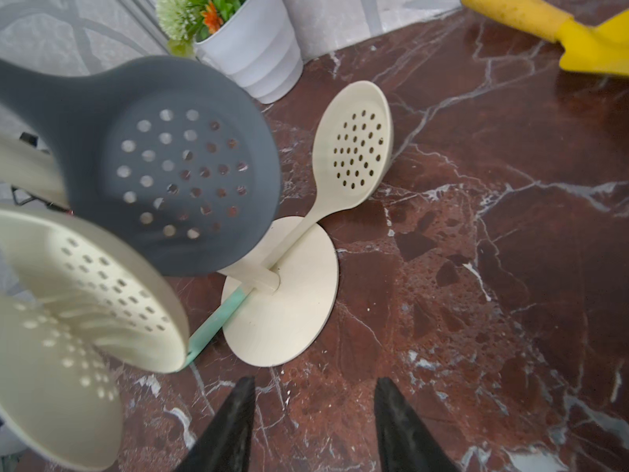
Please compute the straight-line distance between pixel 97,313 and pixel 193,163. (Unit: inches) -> 3.4 in
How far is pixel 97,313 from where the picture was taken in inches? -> Roughly 5.2 in.
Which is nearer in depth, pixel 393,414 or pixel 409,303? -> Looks like pixel 393,414.
